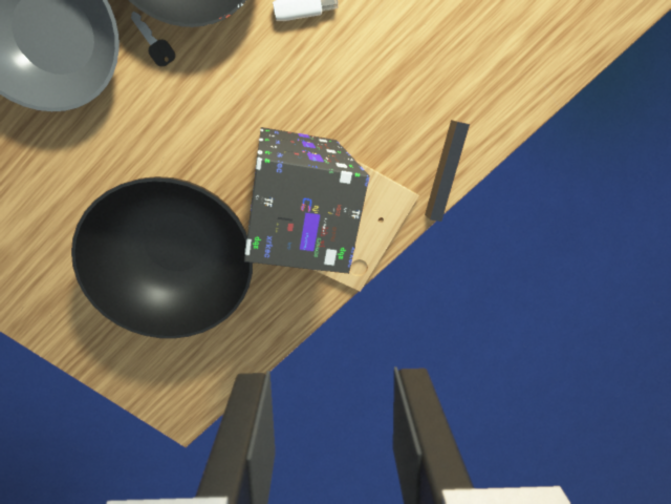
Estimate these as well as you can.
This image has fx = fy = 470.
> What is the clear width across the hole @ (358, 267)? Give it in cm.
~2.0 cm
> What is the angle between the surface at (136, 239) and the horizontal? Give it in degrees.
~10 degrees
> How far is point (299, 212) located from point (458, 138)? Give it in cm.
~22.2 cm
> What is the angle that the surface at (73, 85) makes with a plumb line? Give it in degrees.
~46 degrees
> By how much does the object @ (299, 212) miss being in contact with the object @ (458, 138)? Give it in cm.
~10.8 cm
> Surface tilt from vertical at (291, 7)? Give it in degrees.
~90 degrees
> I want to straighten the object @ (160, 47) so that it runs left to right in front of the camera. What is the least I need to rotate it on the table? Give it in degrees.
~58 degrees
